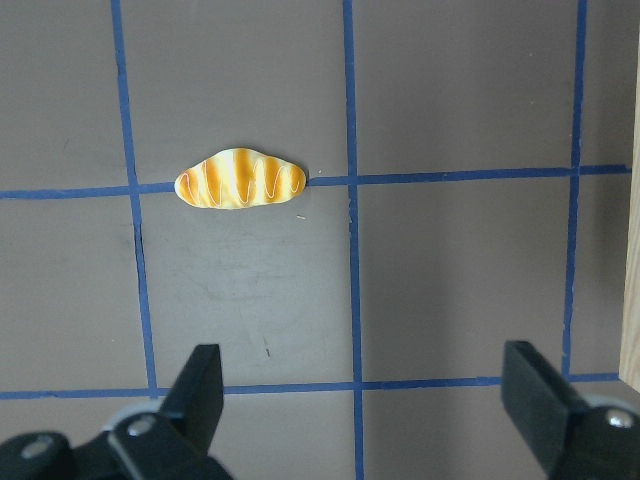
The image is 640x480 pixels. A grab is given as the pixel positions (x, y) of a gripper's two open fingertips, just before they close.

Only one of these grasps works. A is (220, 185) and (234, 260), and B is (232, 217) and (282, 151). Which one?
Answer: B

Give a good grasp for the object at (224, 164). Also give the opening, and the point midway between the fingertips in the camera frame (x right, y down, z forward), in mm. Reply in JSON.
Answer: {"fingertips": [[238, 138], [244, 216]], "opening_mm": 83, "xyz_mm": [-92, -65, 499]}

